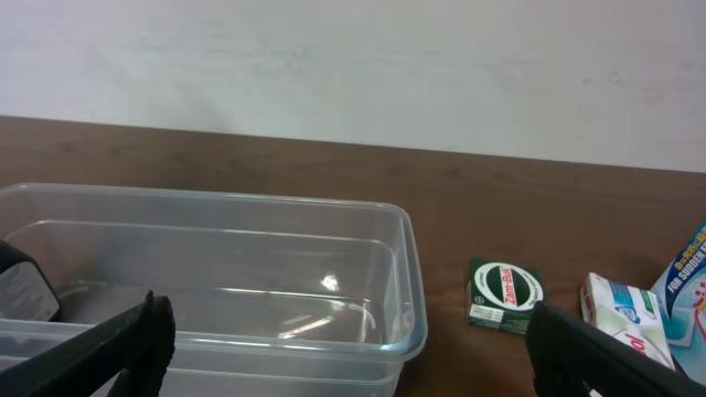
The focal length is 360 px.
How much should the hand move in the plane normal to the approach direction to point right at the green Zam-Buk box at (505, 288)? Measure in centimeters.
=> right 13.1, down 12.4
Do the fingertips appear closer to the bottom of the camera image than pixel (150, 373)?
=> no
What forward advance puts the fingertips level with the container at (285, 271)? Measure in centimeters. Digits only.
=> 17.9
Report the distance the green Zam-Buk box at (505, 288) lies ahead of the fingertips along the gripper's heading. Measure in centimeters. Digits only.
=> 17.1
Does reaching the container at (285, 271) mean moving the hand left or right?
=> left
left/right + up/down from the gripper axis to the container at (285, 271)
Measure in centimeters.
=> left 5.6, down 11.4
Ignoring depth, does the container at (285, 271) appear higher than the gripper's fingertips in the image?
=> yes
